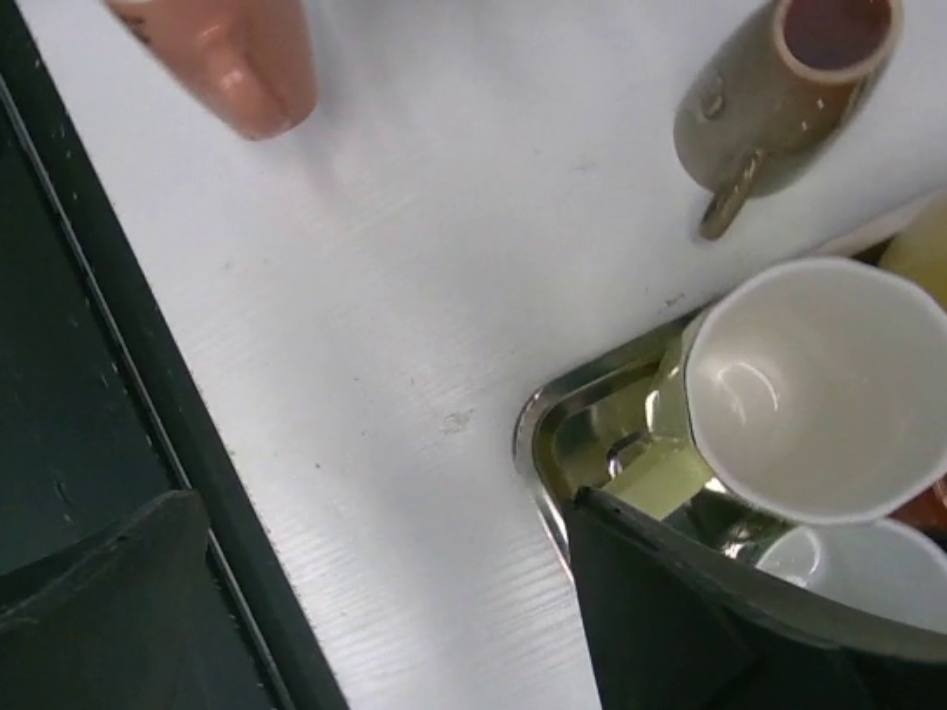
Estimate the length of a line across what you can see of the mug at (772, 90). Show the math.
True size ≈ 5.4 cm
Edge pixels: (724, 46), (825, 140)
Size in pixels = √((825 − 724)² + (140 − 46)²) = 138 px
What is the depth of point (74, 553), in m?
0.105
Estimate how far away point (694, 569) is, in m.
0.096
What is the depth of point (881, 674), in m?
0.055
